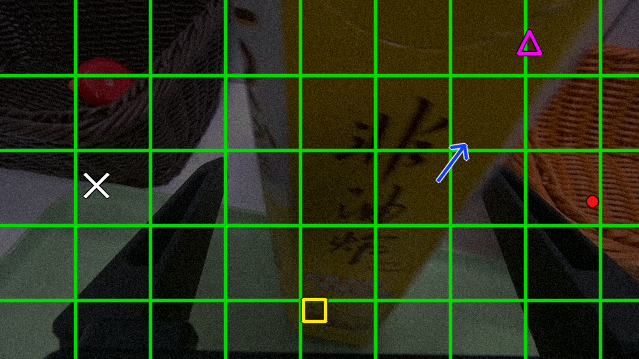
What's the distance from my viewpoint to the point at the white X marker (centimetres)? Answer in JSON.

{"result_cm": 24.4}

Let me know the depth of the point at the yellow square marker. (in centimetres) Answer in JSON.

{"result_cm": 14.7}

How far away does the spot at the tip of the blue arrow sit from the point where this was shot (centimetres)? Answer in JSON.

{"result_cm": 5.7}

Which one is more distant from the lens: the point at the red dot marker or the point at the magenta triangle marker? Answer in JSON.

{"result": "point at the red dot marker"}

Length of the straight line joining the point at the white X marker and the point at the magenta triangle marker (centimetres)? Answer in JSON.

{"result_cm": 28.4}

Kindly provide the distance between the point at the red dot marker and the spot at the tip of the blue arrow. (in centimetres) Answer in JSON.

{"result_cm": 26.5}

